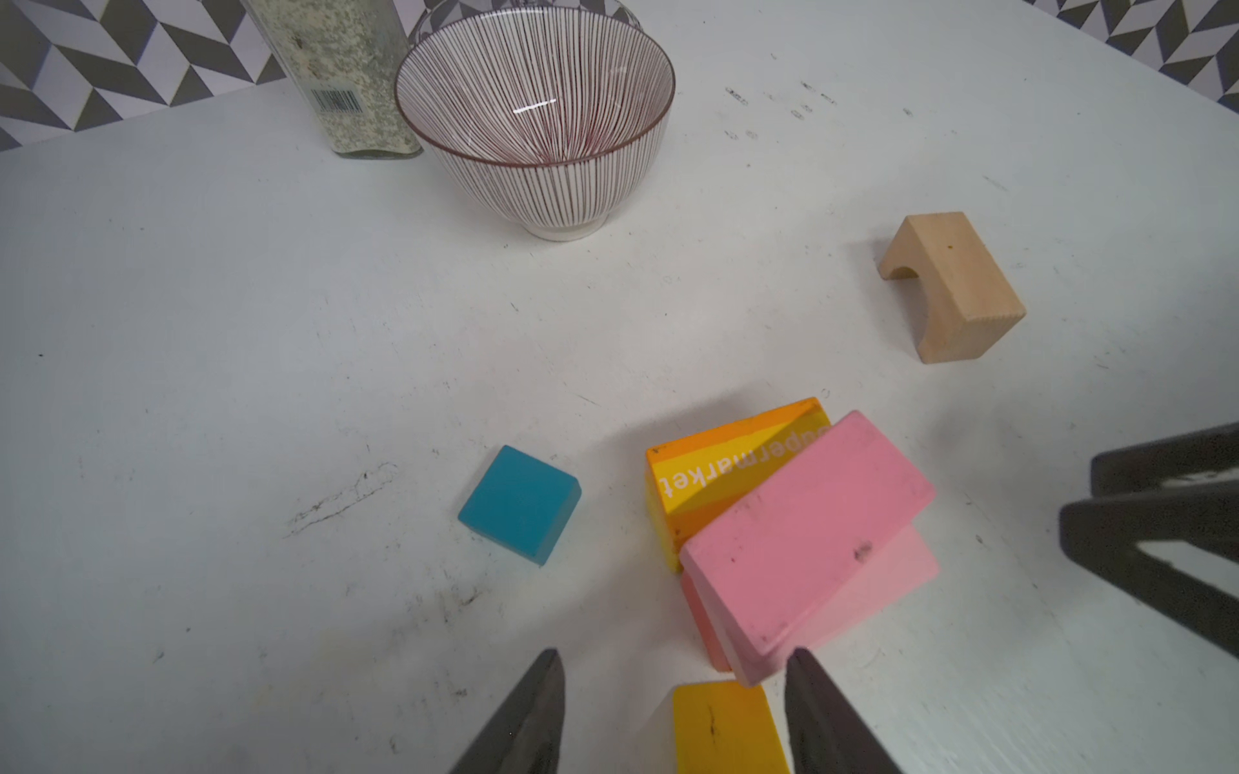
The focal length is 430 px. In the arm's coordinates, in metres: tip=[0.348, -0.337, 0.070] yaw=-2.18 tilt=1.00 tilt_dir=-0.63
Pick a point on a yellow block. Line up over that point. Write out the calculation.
Yellow block: pixel (725, 724)
Spot straight below the gripper: (662, 683)
Gap right in the image ≈ 0.018 m
Gap up in the image ≈ -0.010 m
Image right, in the arm's axes = (cos(yaw), sin(yaw)) = (cos(-2.18), sin(-2.18)) = (-0.572, -0.820)
Image up, in the arm's axes = (-sin(yaw), cos(yaw)) = (0.820, -0.572)
Move = gap right × image right + gap up × image up = 0.018 × (-0.572, -0.820) + (-0.010) × (0.820, -0.572) = (-0.018, -0.009) m
New position = tip + move = (0.348, -0.337) + (-0.018, -0.009) = (0.330, -0.346) m
Length of the move = √((-0.018)² + (-0.009)²) = 0.02012 m
Lined up before the move (within 0.02 m)? 0.02012 ≥ 0.02, so no
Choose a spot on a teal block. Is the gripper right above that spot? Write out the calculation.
Teal block: pixel (523, 501)
Spot straight below the gripper: (662, 683)
Gap right in the image ≈ -0.048 m
Gap up in the image ≈ 0.051 m
Image right, in the arm's axes = (cos(yaw), sin(yaw)) = (cos(-2.18), sin(-2.18)) = (-0.572, -0.820)
Image up, in the arm's axes = (-sin(yaw), cos(yaw)) = (0.820, -0.572)
Move = gap right × image right + gap up × image up = -0.048 × (-0.572, -0.820) + 0.051 × (0.820, -0.572) = (0.069, 0.010) m
New position = tip + move = (0.348, -0.337) + (0.069, 0.010) = (0.417, -0.327) m
Length of the move = √(0.069² + 0.010²) = 0.070 m
Lined up (within 0.02 m)? 0.070 ≥ 0.02, so no
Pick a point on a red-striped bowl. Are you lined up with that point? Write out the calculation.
Red-striped bowl: pixel (535, 95)
Spot straight below the gripper: (662, 683)
Gap right in the image ≈ -0.065 m
Gap up in the image ≈ 0.250 m
Image right, in the arm's axes = (cos(yaw), sin(yaw)) = (cos(-2.18), sin(-2.18)) = (-0.572, -0.820)
Image up, in the arm's axes = (-sin(yaw), cos(yaw)) = (0.820, -0.572)
Move = gap right × image right + gap up × image up = -0.065 × (-0.572, -0.820) + 0.250 × (0.820, -0.572) = (0.242, -0.090) m
New position = tip + move = (0.348, -0.337) + (0.242, -0.090) = (0.590, -0.427) m
Length of the move = √(0.242² + (-0.090)²) = 0.258 m
Lined up (within 0.02 m)? 0.258 ≥ 0.02, so no
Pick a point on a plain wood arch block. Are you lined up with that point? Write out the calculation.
Plain wood arch block: pixel (936, 251)
Spot straight below the gripper: (662, 683)
Gap right in the image ≈ 0.122 m
Gap up in the image ≈ 0.156 m
Image right, in the arm's axes = (cos(yaw), sin(yaw)) = (cos(-2.18), sin(-2.18)) = (-0.572, -0.820)
Image up, in the arm's axes = (-sin(yaw), cos(yaw)) = (0.820, -0.572)
Move = gap right × image right + gap up × image up = 0.122 × (-0.572, -0.820) + 0.156 × (0.820, -0.572) = (0.058, -0.189) m
New position = tip + move = (0.348, -0.337) + (0.058, -0.189) = (0.406, -0.526) m
Length of the move = √(0.058² + (-0.189)²) = 0.198 m
Lined up (within 0.02 m)? 0.198 ≥ 0.02, so no
